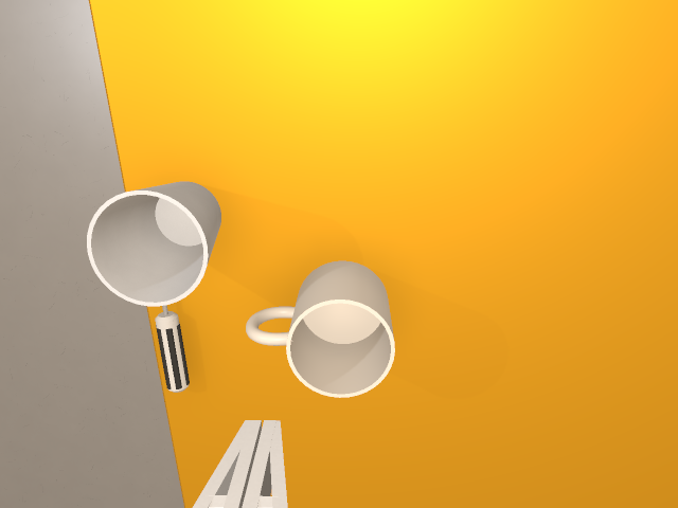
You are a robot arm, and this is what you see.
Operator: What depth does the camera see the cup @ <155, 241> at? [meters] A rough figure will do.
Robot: 0.48 m
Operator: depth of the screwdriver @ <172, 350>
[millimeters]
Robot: 509 mm
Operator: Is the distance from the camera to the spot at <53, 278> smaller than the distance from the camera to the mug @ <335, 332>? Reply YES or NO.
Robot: NO
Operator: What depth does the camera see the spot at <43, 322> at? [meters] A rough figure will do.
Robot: 1.30 m
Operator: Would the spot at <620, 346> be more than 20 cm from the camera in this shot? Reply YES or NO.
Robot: YES
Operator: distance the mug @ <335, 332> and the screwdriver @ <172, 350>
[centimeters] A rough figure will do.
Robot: 14 cm
